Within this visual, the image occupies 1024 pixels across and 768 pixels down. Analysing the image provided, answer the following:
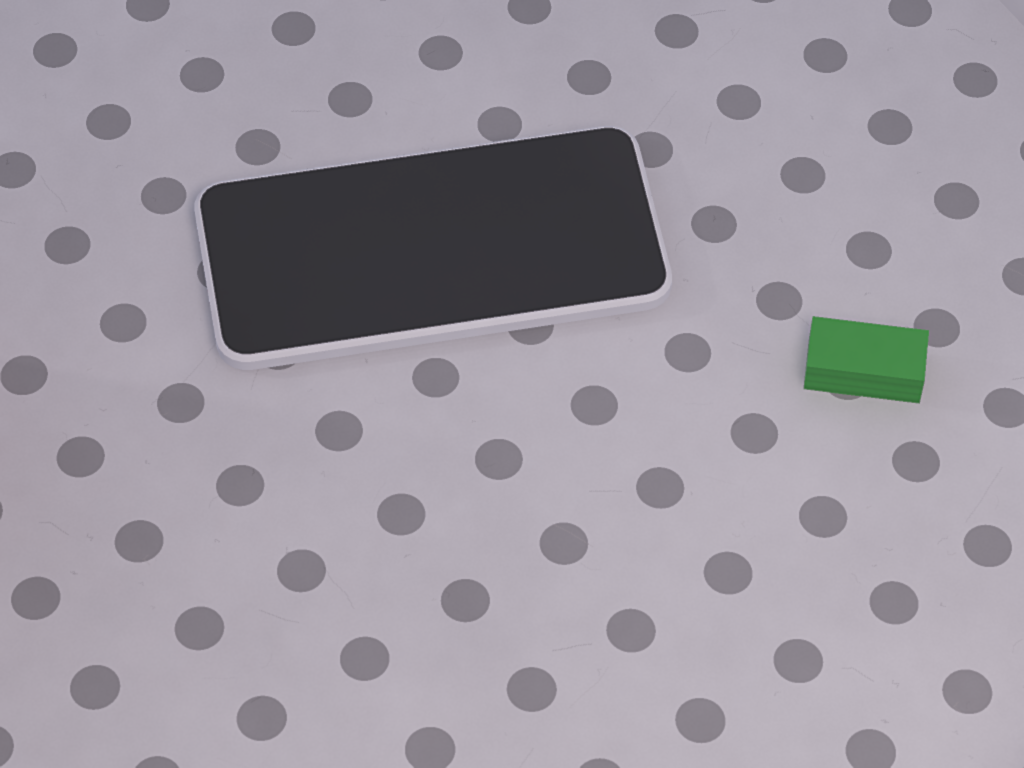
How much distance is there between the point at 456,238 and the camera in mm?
1111

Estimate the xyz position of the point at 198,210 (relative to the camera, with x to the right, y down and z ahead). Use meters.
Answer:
(-0.108, -0.060, 1.116)

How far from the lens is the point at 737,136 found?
1.146 meters

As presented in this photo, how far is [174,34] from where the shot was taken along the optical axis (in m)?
1.167

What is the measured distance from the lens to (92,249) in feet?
3.664

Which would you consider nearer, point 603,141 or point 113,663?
point 113,663

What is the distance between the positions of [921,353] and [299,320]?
0.209m

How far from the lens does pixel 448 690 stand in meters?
1.027

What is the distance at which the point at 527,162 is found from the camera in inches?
44.42

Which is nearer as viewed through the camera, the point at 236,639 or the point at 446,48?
the point at 236,639

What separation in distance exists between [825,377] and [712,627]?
0.099 metres

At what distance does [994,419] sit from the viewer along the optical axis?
3.555 ft

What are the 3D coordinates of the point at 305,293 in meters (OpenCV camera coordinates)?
(-0.070, -0.031, 1.098)

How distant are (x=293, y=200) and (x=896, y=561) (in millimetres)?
243

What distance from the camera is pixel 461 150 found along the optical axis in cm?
113.1

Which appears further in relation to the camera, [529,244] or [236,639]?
[529,244]

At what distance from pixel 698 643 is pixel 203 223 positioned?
22.8 cm
